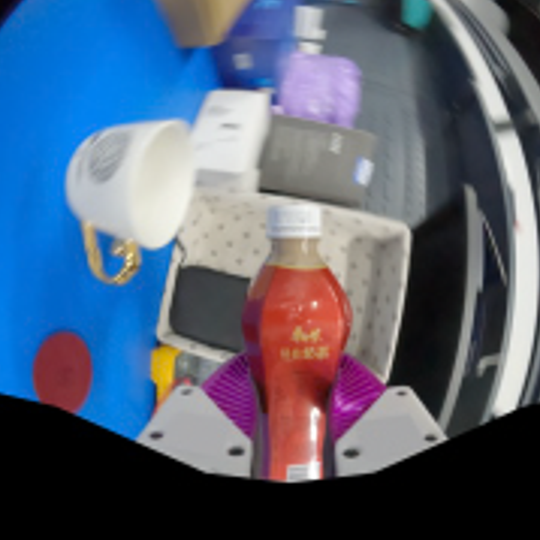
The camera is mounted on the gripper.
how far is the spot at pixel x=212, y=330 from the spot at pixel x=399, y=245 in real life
31.0 centimetres

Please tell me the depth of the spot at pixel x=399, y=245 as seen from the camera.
37.8 centimetres

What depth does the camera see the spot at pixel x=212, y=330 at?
36.3 centimetres

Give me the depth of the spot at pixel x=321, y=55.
43.7 centimetres

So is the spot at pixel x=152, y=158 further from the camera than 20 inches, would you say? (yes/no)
no

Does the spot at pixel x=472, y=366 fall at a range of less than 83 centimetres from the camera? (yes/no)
yes

